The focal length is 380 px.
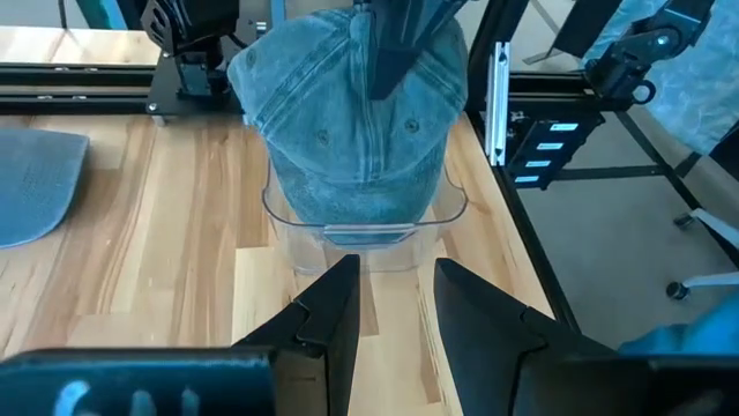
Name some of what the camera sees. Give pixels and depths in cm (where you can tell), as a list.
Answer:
- blue-grey hat (351, 116): 21.7 cm
- clear container (345, 236)

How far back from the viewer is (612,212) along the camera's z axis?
1646mm

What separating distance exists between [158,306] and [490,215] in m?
0.363

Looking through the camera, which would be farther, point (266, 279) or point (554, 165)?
point (554, 165)

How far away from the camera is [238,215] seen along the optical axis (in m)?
0.404

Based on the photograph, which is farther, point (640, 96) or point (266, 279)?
point (640, 96)

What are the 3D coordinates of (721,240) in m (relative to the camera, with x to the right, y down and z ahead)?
(1.511, 0.129, 1.601)

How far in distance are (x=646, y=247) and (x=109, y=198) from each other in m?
1.845

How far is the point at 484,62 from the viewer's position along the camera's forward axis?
485 millimetres

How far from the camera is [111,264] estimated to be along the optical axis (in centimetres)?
35.5

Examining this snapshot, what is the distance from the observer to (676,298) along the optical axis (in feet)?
4.615

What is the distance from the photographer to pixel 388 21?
181 mm

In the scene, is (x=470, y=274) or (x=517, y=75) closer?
(x=470, y=274)

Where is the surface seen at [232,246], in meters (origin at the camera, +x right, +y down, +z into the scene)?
(-0.143, 0.036, 0.382)

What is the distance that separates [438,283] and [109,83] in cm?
55.5

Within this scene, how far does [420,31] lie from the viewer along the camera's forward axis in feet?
0.614

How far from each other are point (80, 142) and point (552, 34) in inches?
110.55

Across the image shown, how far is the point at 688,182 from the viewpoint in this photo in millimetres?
1819
